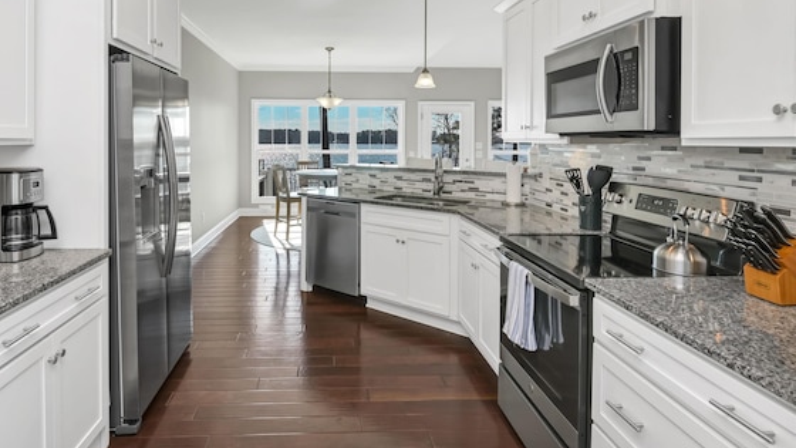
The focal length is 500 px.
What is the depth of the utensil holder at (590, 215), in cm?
251.2
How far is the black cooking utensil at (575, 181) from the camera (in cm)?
267.2
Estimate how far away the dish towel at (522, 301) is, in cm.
208.4
